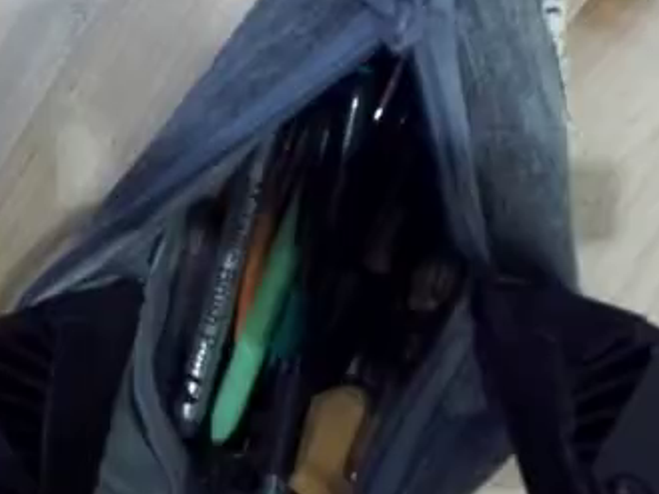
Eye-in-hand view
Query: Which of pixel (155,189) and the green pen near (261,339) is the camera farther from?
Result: The green pen near (261,339)
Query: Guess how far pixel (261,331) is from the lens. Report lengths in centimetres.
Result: 23.1cm
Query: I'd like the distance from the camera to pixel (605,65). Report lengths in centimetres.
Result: 25.4cm
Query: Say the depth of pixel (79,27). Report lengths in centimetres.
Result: 25.6cm
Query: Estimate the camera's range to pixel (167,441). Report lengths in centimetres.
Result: 23.8cm
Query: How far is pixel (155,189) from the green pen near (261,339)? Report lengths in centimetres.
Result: 6.1cm
